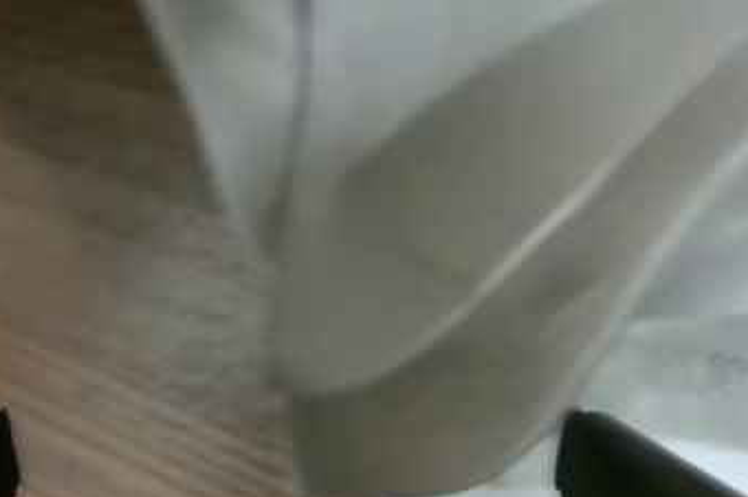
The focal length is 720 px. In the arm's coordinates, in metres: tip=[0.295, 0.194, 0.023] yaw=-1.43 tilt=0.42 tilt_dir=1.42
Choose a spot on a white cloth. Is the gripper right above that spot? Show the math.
White cloth: pixel (573, 25)
Going straight down, the gripper lands at: (366, 318)
Error right in the picture: about 0.029 m
Error up in the picture: about 0.052 m
Picture right, in the arm's axes = (cos(yaw), sin(yaw)) = (cos(-1.43), sin(-1.43)) = (0.140, -0.990)
Picture up, in the arm's axes = (-sin(yaw), cos(yaw)) = (0.990, 0.140)
Move = error right * picture right + error up * picture up = 0.029 * (0.140, -0.990) + 0.052 * (0.990, 0.140) = (0.056, -0.021) m
Goal = tip + move = (0.295, 0.194) + (0.056, -0.021) = (0.351, 0.173) m
Distance to move = sqrt(0.056^2 + (-0.021)^2) = 0.060 m
Lined up (within 0.02 m)? 0.060 >= 0.02, so no
